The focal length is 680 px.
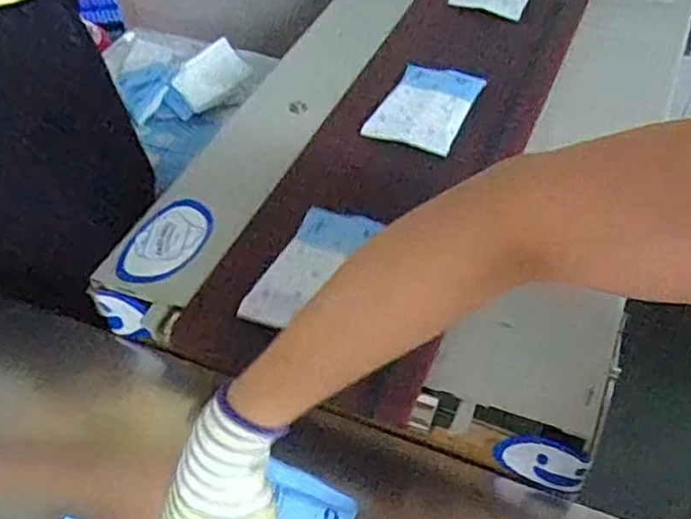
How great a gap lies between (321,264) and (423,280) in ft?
0.63

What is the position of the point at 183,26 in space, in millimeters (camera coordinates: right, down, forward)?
(-374, -542, 1687)

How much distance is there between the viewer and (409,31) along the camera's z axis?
1132 mm

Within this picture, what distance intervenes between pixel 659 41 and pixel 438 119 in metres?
0.96

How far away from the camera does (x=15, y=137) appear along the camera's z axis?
64.3 centimetres

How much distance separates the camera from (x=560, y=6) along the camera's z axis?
1.34 metres

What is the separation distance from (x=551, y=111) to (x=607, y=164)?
1358 millimetres

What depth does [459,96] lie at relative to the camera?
0.70 meters

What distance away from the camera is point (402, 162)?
0.68m

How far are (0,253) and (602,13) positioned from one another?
1.18m

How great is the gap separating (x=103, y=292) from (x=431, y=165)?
1.051 feet

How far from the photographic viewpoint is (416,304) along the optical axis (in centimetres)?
37.0

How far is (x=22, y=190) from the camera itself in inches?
26.10

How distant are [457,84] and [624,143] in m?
0.42

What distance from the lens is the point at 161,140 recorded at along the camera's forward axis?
42.24 inches

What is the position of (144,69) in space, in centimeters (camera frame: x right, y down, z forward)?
(-31.2, -29.3, 112.2)

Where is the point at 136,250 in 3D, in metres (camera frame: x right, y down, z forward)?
(-0.176, -0.005, 0.596)

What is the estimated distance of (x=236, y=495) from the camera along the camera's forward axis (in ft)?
1.29
